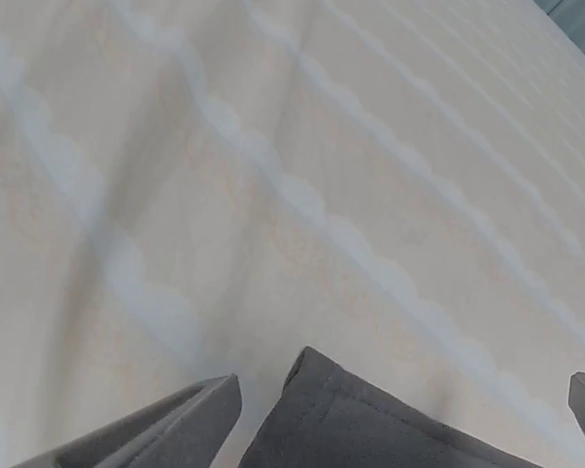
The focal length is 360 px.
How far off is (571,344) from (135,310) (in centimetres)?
23.9

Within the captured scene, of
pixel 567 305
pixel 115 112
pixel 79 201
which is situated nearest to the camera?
pixel 79 201

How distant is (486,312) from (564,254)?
11.6 cm

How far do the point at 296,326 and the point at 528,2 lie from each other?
105.5 cm

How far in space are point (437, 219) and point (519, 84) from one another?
0.295m

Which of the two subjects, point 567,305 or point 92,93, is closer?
point 92,93

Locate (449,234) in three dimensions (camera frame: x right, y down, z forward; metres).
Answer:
(0.086, 0.001, 0.190)

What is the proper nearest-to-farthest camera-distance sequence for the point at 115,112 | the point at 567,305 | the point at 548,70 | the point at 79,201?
the point at 79,201, the point at 115,112, the point at 567,305, the point at 548,70

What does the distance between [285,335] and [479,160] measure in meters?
0.192

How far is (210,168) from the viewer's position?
6.26 inches

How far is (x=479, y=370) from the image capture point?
154 millimetres

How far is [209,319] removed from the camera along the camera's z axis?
0.427 ft

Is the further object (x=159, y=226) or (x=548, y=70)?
(x=548, y=70)

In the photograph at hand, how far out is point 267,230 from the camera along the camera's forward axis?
15.5cm

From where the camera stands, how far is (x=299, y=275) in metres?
0.150

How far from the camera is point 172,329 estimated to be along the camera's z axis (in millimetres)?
125

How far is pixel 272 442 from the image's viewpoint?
0.381 ft

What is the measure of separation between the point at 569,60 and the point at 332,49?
2.313ft

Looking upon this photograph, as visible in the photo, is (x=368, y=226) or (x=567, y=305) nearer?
(x=368, y=226)

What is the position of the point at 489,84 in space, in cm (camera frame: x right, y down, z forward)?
(19.4, -15.5, 31.3)

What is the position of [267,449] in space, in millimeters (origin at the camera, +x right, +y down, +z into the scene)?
(-11, 71, 115)

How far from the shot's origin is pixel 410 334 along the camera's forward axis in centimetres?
15.3

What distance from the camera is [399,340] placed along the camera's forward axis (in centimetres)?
15.0
